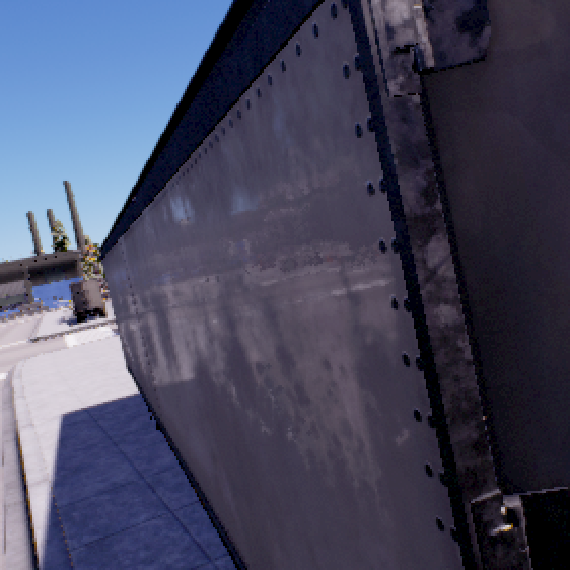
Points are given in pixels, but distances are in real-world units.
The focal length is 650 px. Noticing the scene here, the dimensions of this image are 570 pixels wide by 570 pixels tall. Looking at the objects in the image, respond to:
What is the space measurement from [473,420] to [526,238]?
0.36 meters

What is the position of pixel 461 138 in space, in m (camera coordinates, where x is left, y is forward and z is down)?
(-0.34, 1.21, -0.28)

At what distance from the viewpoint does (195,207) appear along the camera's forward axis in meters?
3.13

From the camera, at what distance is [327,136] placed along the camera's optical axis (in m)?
1.46

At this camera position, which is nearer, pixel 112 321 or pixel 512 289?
pixel 512 289

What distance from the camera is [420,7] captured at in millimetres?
1163

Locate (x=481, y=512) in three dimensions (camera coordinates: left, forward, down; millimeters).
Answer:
(-375, 1212, 429)

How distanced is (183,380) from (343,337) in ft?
12.4

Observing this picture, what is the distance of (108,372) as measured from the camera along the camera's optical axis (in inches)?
879

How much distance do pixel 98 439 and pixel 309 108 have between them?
12.7 m

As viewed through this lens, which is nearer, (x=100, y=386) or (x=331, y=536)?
(x=331, y=536)

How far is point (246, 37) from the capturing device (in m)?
1.80

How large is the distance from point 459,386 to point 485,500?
8.7 inches

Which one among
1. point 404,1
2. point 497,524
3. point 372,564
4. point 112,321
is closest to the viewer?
point 404,1

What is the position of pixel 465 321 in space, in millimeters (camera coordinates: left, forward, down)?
(-353, 1241, 70)

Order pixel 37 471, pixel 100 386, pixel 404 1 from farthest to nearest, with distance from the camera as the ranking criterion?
1. pixel 100 386
2. pixel 37 471
3. pixel 404 1

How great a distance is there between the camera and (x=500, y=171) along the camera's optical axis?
47.3 inches

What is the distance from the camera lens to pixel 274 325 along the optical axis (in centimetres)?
226

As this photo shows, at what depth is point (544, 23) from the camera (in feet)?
3.80

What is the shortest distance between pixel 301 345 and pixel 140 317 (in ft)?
20.5

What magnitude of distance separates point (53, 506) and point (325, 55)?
9.61 m

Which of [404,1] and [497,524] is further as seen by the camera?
[497,524]

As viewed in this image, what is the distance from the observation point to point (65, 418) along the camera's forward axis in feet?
52.3
